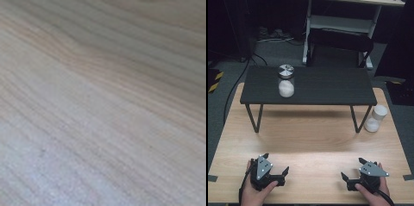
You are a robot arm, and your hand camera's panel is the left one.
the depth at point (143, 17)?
13.4 centimeters.
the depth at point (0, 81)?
10.5 centimeters.
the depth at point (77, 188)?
8.4 centimeters.
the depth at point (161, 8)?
13.9 centimeters.
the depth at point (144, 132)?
9.7 centimeters.
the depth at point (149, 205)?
8.2 centimeters.
